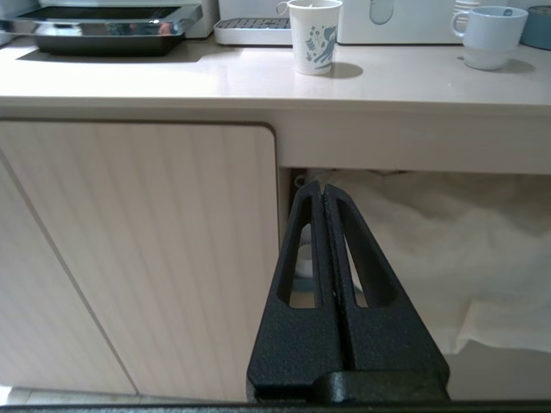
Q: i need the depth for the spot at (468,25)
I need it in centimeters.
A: roughly 52.6 centimeters
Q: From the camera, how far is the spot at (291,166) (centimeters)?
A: roughly 54.2 centimeters
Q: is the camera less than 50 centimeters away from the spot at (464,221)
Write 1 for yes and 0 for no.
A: 0
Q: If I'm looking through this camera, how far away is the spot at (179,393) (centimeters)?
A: roughly 100.0 centimeters
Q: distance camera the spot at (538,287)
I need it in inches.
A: roughly 28.6 inches
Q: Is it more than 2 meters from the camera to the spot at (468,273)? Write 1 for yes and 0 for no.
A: 0
